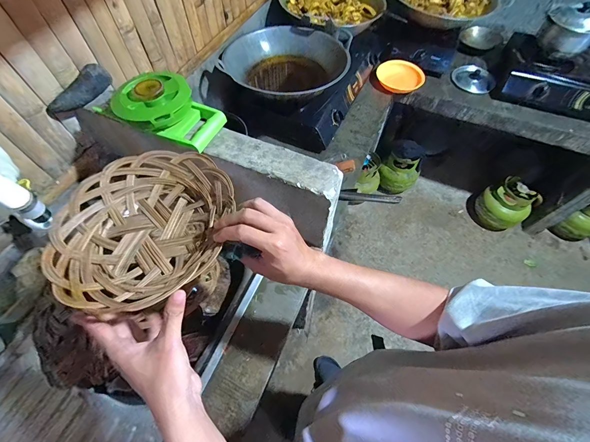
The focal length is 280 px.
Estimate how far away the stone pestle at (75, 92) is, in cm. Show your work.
Opposite edges: (53, 119), (104, 68)
Physical size ~ 14.9 cm
Apparent size = sqrt((104 - 53)**2 + (119 - 68)**2) = 72 px
Distance = focal length * physical size / apparent size = 280 * 14.9 / 72 = 57.9 cm
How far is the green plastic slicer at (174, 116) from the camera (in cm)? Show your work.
Opposite edges: (121, 85), (221, 128)
Physical size ~ 21.1 cm
Apparent size = sqrt((221 - 121)**2 + (128 - 85)**2) = 109 px
Distance = focal length * physical size / apparent size = 280 * 21.1 / 109 = 54.2 cm
